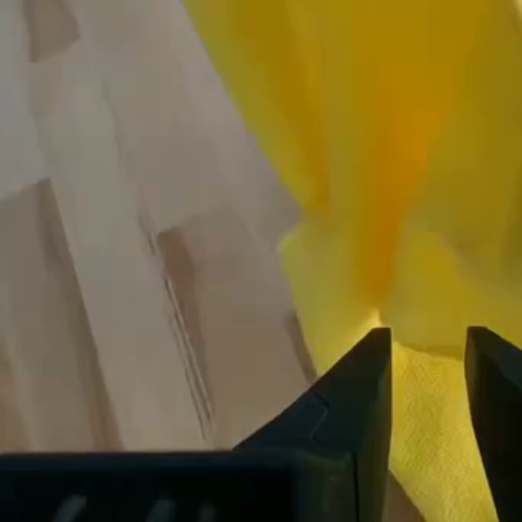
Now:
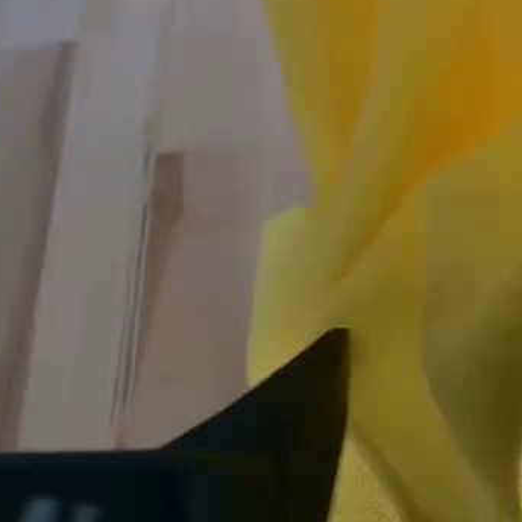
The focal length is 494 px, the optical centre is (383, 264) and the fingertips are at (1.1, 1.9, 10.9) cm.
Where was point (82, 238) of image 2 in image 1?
[122, 319]
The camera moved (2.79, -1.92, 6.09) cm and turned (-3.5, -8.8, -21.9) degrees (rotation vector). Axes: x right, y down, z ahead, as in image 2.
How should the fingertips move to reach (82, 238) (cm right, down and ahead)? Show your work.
Match in image 1: (122, 319)
Lens distortion: small
Without the rotation = (122, 319) rotated by (3.5, 8.8, 21.9) degrees = (215, 206)
Disparity in x = 215 - 82 = 133 px
Pixels from centre = 215 - 383 = -168 px
Depth = (focal length * move right - pixels from centre * move ahead) / disparity = (494 * 2.79 - (-168) * 6.09) / 133 = (1378.26 - (-1023.12)) / 133 = 2401.38 / 133 = 18.1 cm
Right of the camera = (x - centre x) * depth / focal length = (82 - 383) * 18.1 / 494 = -11.0 cm
Down from the camera = (y - centre y) * depth / focal length = (238 - 264) * 18.1 / 494 = -1.0 cm
From the fingertips = (right, down, depth) - fingertips = (-11.0, -1.0, 18.1) - (1.1, 1.9, 10.9) = (-12.1, -2.9, 7.2) cm
Between the fingers? no
